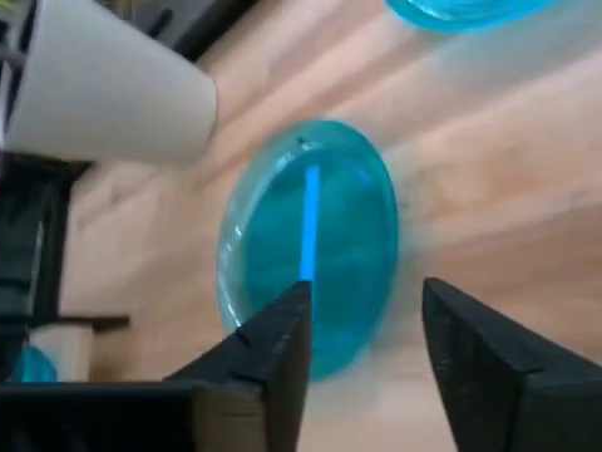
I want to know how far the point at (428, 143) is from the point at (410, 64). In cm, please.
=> about 4.9 centimetres
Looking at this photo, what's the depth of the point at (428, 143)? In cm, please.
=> about 20.1 centimetres
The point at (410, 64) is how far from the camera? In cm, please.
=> about 21.7 centimetres
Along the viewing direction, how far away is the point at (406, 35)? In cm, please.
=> about 22.1 centimetres
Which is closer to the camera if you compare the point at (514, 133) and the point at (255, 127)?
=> the point at (514, 133)
